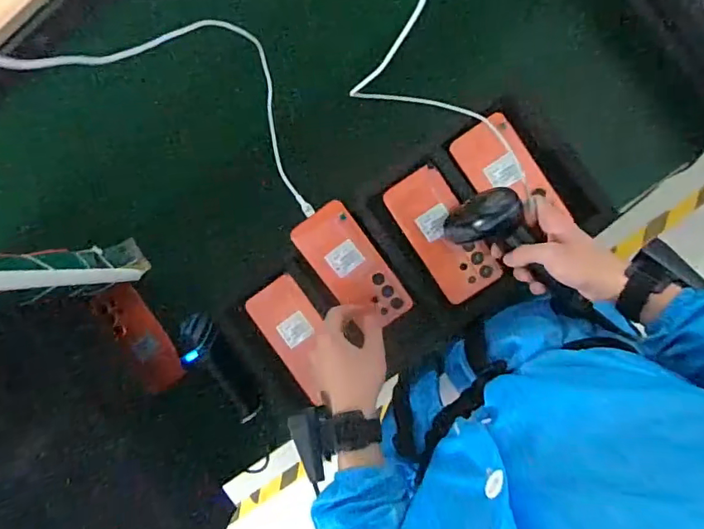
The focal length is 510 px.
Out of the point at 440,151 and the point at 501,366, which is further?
the point at 440,151

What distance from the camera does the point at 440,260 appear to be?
26.45 inches

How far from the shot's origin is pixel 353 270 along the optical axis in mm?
671

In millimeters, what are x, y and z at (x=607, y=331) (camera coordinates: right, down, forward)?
(276, 72, 554)

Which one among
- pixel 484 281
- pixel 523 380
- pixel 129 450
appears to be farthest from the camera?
pixel 484 281

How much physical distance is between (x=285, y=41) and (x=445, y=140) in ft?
0.751

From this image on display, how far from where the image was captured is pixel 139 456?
604 mm

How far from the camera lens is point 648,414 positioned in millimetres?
323

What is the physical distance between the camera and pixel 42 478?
51.9 centimetres

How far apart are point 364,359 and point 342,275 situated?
15.1cm

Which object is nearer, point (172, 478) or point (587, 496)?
point (587, 496)

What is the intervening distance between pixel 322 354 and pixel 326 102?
31.8cm

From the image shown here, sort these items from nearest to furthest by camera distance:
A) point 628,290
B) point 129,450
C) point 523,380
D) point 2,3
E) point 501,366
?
point 2,3, point 523,380, point 628,290, point 501,366, point 129,450

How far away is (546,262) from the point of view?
0.520m

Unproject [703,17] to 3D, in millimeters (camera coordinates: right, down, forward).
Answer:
(428, -300, 624)

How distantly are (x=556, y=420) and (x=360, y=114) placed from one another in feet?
1.456

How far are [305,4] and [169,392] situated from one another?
1.692ft

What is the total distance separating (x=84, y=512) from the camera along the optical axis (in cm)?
52.9

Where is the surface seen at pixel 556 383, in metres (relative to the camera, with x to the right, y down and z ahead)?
(0.158, 0.092, 0.398)

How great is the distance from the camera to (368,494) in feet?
1.511

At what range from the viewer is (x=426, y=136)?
656 mm

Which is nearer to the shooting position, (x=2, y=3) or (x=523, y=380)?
(x=2, y=3)

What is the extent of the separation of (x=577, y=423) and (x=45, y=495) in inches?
19.85
